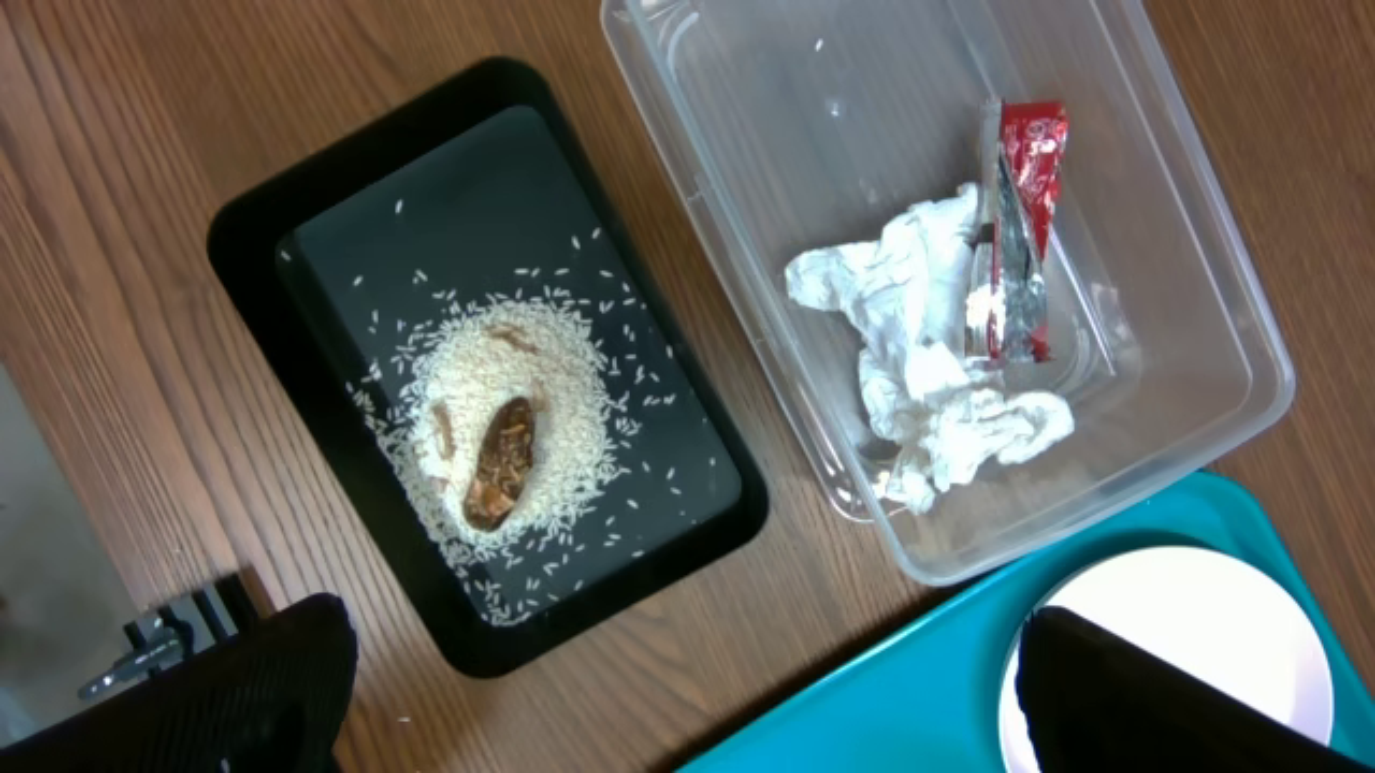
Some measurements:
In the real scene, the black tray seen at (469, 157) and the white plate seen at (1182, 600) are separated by 47 cm, point to point.
